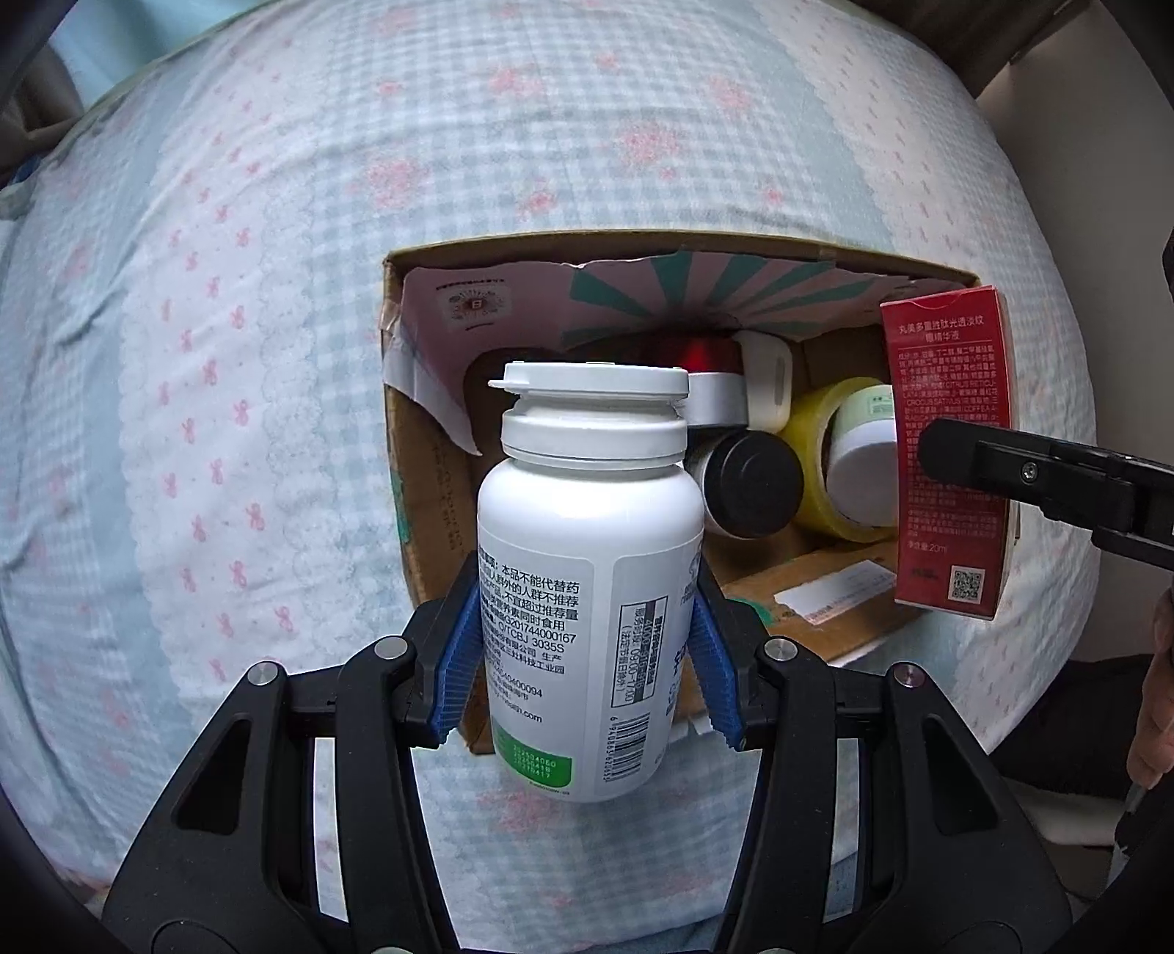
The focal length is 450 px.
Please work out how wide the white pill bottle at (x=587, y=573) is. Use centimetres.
4.2 cm

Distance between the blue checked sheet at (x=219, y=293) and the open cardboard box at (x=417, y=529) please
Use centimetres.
22.7 cm

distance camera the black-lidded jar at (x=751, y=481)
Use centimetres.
19.6 cm

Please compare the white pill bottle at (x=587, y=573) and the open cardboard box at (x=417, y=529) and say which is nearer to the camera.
the white pill bottle

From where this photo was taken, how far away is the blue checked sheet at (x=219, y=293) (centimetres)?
20.0 cm

